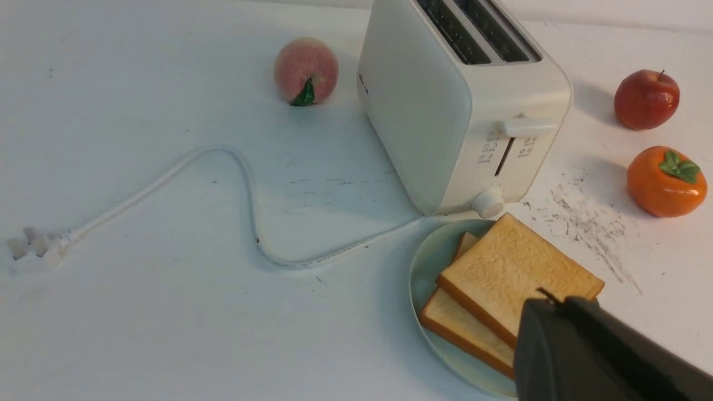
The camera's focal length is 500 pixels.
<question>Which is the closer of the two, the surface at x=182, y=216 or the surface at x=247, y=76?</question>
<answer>surface at x=182, y=216</answer>
